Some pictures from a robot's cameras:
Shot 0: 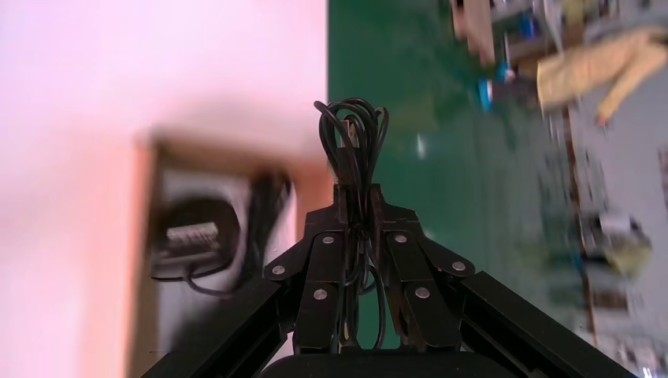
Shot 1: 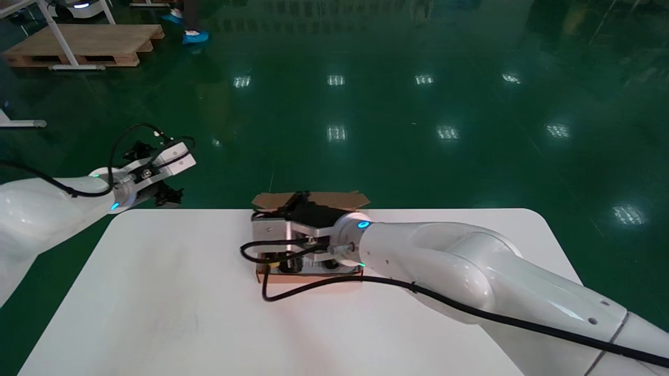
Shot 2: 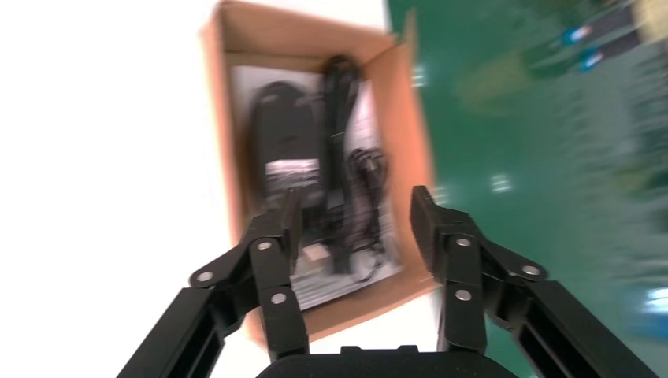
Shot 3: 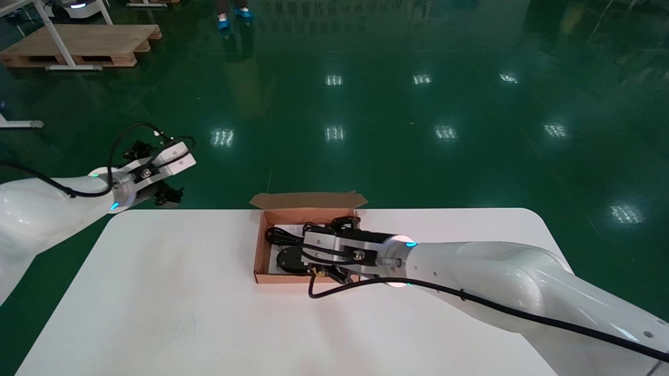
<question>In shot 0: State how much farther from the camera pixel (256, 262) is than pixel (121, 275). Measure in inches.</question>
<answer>Something like 4.0 inches.</answer>
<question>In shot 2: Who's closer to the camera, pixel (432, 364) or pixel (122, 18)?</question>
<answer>That would be pixel (432, 364).</answer>
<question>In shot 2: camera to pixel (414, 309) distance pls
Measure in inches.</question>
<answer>Around 16.1 inches.</answer>
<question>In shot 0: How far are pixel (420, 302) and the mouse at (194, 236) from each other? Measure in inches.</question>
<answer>roughly 11.9 inches</answer>
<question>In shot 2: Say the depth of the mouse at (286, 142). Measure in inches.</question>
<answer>I'd say 11.7 inches.</answer>
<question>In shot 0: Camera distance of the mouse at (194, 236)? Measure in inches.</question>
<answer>Approximately 13.4 inches.</answer>
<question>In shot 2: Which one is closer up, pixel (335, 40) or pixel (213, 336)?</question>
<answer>Pixel (213, 336), I think.</answer>
